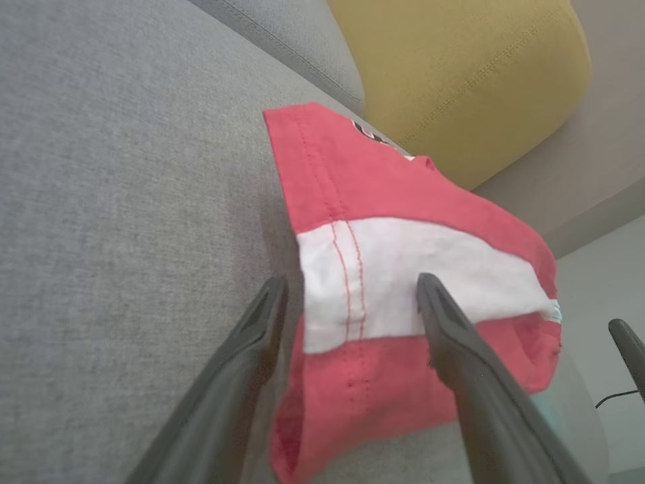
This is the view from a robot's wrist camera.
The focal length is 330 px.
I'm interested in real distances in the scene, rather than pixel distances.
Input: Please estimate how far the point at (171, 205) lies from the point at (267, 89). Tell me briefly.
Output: Just about 6 inches.
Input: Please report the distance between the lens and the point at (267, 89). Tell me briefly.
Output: The depth is 9 inches.
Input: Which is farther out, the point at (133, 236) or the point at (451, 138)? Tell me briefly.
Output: Farther: the point at (451, 138)
